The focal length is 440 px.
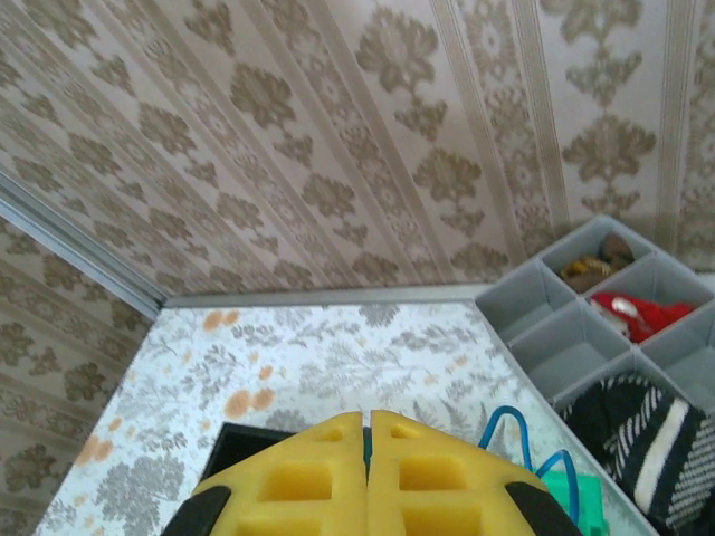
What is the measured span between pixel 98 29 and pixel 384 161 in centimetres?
29.0

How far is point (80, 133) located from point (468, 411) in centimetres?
55.0

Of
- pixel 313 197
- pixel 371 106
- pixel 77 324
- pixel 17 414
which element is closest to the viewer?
pixel 371 106

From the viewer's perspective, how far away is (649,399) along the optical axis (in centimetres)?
31.0

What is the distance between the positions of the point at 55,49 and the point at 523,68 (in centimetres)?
44.1

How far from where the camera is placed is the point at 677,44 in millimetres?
289

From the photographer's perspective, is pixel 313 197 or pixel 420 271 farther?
pixel 420 271

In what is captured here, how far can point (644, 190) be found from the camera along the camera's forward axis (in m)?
0.387

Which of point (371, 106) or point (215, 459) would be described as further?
point (215, 459)

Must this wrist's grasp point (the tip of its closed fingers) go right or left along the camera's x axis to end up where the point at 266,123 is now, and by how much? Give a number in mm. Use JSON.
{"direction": "left", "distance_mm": 96}

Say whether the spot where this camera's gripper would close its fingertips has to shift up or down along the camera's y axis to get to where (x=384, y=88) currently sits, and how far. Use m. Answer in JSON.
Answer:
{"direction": "up", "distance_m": 0.189}

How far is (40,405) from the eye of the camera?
2.249 feet

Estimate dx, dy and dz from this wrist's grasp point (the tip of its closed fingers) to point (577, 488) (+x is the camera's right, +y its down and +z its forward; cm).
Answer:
(15.0, 11.9, 20.8)

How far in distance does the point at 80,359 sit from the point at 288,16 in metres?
0.683

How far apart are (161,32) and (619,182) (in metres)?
0.429

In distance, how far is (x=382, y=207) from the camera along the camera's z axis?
1.621 feet

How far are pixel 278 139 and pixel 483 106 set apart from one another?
0.680 feet

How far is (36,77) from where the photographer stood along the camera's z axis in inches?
18.26

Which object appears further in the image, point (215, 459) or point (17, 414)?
point (17, 414)

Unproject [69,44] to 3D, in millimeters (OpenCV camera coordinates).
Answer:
(-282, -216, 417)

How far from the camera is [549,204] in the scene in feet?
1.406

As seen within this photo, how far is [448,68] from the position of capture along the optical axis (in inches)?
13.54

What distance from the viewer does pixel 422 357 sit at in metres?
0.506

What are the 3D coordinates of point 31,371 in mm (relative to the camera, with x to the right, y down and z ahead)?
(-517, 163, 678)

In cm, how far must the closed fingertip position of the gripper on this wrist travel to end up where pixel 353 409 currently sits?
43.2

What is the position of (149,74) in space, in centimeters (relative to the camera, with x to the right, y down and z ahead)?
(-20.7, -18.9, 42.2)

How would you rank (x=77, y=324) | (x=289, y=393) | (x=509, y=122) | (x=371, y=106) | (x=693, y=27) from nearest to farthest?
(x=693, y=27) < (x=509, y=122) < (x=371, y=106) < (x=289, y=393) < (x=77, y=324)
